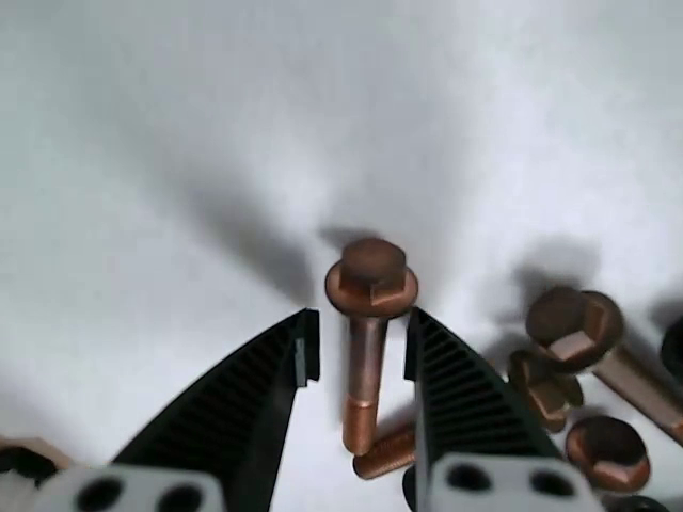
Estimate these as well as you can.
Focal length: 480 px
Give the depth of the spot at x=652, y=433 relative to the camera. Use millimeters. 134 mm
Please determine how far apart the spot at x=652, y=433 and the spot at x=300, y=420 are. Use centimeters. 10.1 cm
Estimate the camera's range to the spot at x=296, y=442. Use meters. 0.157 m
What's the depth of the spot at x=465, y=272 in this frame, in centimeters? 11.4 cm
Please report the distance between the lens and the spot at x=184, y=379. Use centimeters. 14.6 cm
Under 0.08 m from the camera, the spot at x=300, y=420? No
